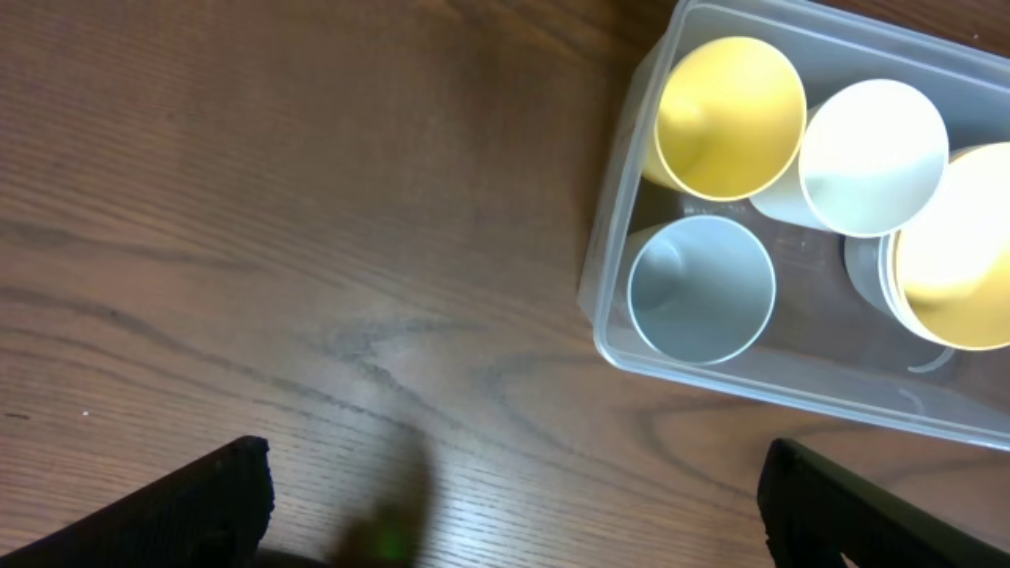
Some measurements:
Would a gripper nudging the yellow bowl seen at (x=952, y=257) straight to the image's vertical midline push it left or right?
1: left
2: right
1
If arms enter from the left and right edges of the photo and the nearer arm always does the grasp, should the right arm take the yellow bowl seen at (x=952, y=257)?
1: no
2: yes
2
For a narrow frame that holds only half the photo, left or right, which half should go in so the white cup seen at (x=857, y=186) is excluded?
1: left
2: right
1
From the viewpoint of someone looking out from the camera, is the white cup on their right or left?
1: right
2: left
1
